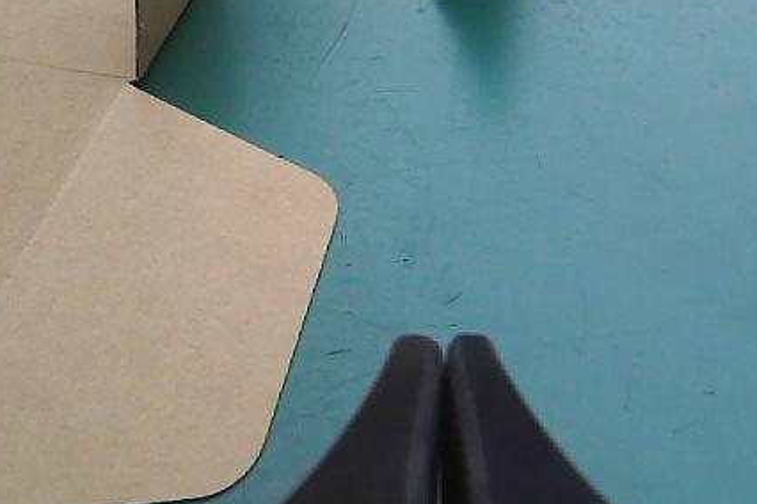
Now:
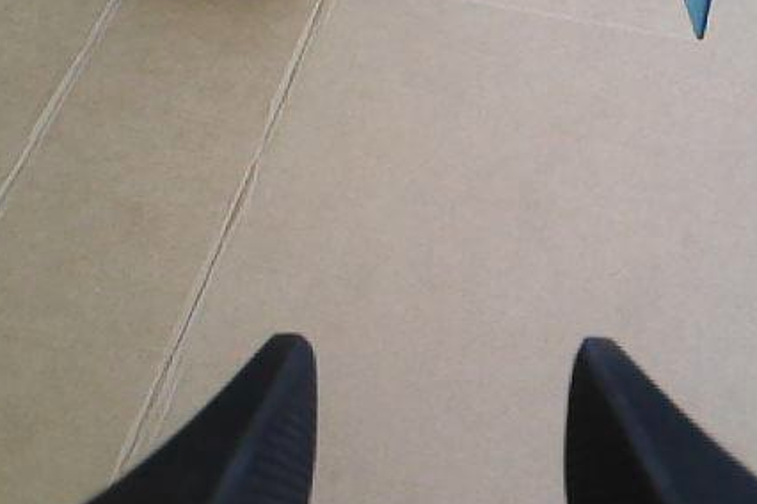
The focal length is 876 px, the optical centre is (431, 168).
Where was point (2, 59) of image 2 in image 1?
out of view
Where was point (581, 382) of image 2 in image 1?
on the gripper
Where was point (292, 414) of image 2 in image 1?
on the gripper
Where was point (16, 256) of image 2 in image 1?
out of view
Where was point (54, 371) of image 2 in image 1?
out of view
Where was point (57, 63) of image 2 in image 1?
out of view
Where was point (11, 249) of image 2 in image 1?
out of view
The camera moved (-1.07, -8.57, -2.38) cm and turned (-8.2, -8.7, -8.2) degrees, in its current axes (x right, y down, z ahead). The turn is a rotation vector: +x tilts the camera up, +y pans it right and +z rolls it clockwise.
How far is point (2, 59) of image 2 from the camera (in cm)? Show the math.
Same point in image 1: out of view, so can't triangulate
Depth ≈ 40.8 cm
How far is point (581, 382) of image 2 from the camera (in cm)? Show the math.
Same point in image 1: it moves with the camera, so can't triangulate
Depth ≈ 11.0 cm
